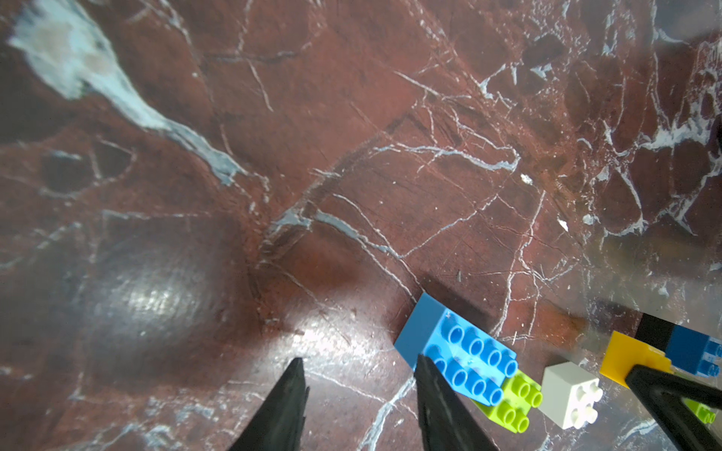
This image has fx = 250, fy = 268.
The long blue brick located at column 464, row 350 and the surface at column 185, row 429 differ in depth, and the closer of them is the surface at column 185, row 429.
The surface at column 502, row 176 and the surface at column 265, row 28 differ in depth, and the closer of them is the surface at column 265, row 28.
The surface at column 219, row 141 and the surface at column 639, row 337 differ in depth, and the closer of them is the surface at column 219, row 141.
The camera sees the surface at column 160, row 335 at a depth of 0.093 meters.
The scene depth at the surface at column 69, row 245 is 0.081 meters.
